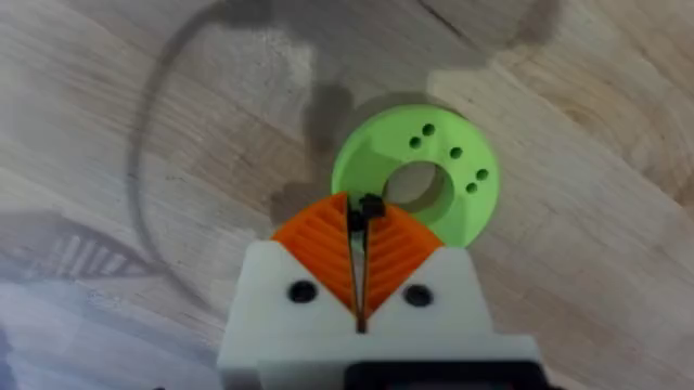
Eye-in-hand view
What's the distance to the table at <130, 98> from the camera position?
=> 19.4cm
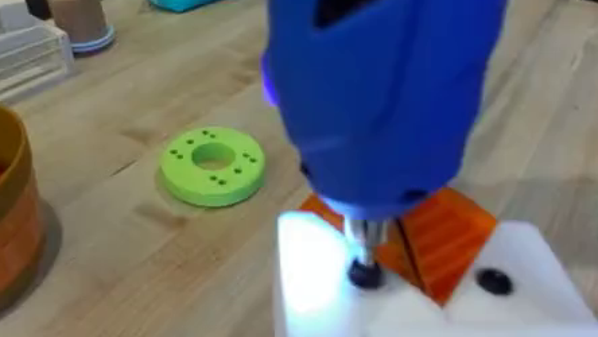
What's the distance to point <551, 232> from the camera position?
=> 41.0cm
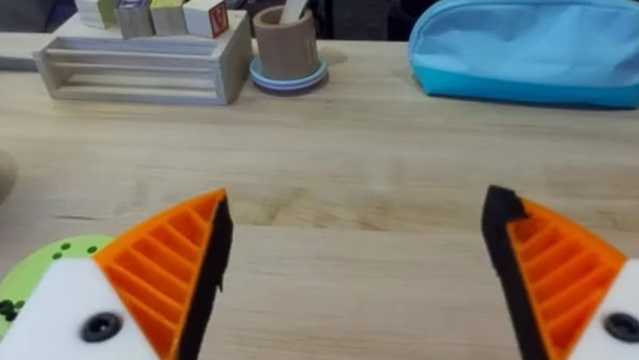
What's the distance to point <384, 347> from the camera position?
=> 32.4cm
